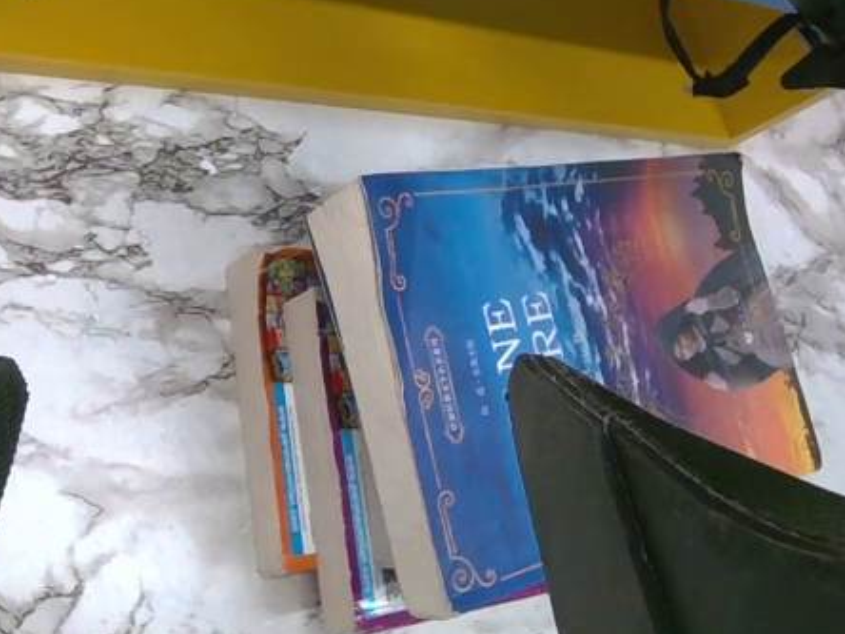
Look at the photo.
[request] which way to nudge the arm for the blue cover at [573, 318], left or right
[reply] It's right for the blue cover at [573, 318].
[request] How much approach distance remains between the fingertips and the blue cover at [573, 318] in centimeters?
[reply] About 10.3 centimetres.
